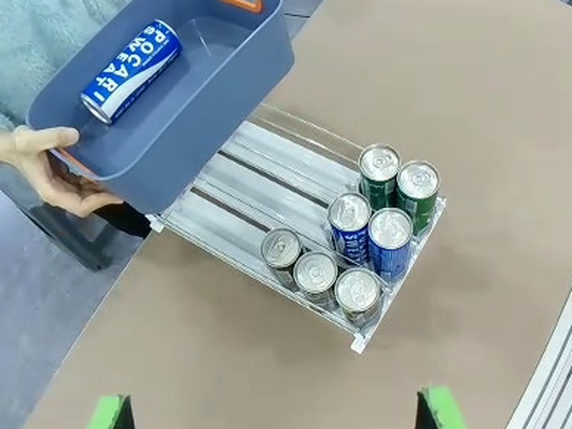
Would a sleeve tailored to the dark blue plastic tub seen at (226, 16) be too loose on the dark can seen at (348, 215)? yes
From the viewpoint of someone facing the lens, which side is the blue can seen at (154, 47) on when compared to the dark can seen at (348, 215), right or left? right
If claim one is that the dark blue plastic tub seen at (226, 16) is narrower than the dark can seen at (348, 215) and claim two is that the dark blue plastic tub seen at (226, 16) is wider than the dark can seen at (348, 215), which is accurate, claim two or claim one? claim two
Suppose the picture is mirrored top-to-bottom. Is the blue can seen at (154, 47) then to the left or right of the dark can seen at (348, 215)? left
